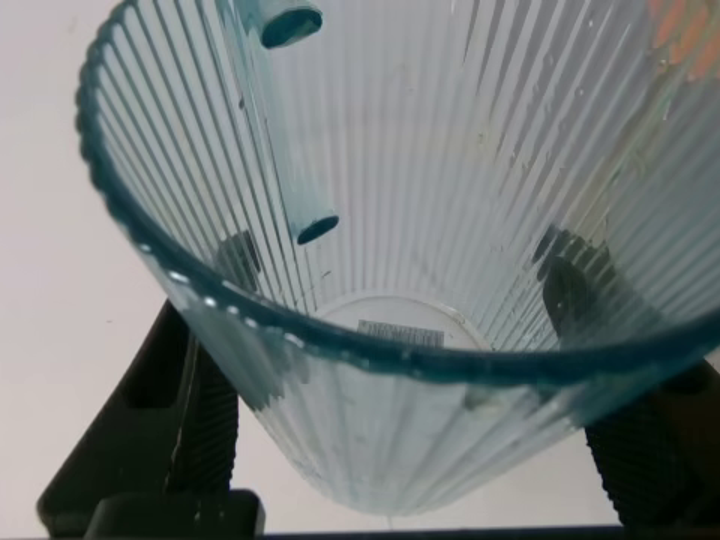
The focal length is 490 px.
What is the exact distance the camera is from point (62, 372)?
378mm

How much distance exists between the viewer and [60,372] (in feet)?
1.241

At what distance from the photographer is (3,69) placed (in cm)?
37.0

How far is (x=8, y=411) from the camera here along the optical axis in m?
0.378

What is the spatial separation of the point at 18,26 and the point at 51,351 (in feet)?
0.831

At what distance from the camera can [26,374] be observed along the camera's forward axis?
37.7 centimetres

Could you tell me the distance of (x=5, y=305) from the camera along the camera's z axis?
375mm

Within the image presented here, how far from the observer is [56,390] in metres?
0.378

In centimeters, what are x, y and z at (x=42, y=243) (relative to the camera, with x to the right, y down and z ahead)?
(-24.8, -2.0, 37.5)

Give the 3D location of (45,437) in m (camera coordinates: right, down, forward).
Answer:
(-0.248, 0.132, 0.379)

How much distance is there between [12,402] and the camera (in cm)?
37.7

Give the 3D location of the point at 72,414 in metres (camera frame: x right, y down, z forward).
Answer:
(-0.226, 0.114, 0.379)

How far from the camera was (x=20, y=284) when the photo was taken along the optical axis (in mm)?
376
